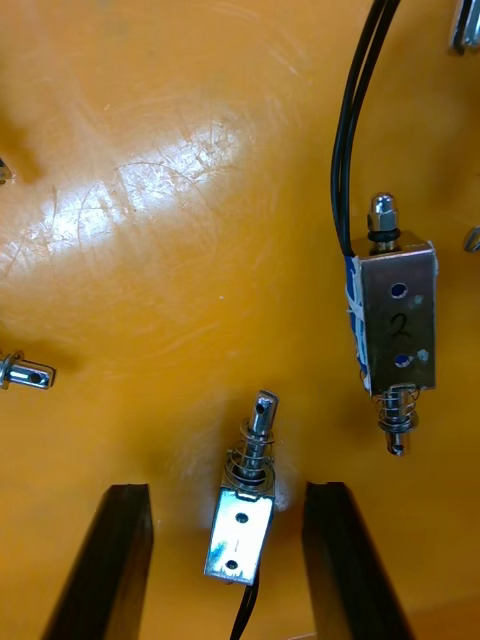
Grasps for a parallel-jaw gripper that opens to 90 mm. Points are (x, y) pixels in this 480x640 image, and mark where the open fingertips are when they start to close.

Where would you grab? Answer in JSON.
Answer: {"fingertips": [[175, 468], [314, 485]]}

